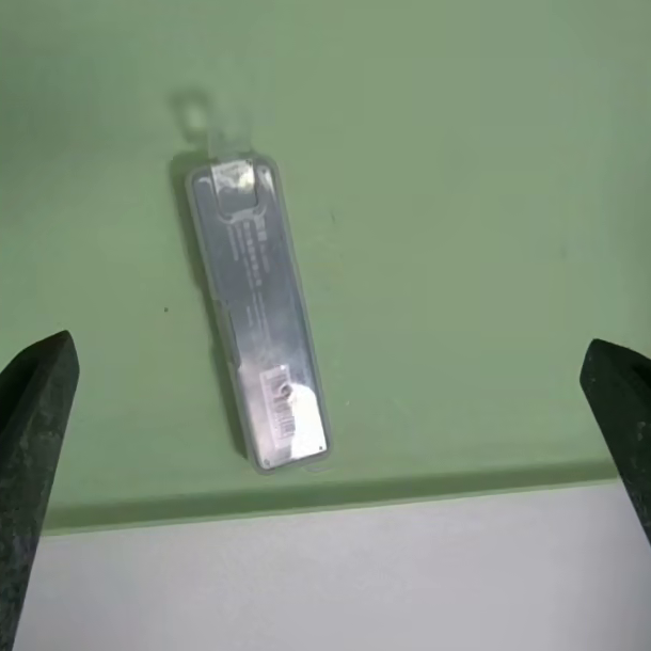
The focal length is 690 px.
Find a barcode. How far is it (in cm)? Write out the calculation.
Pixel: (278, 387)
Opposite edges: (274, 369), (287, 443)
Span in pixels = sqrt((287 - 274)^2 + (443 - 369)^2) = 75 px
True span: about 3.2 cm
Distance = focal length * true span / span in pixels = 690 * 3.2 / 75 = 29.4 cm
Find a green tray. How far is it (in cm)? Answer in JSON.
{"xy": [519, 137], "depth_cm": 30.0}
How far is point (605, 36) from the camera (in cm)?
30.2
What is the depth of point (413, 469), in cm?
32.1
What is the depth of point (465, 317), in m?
0.312
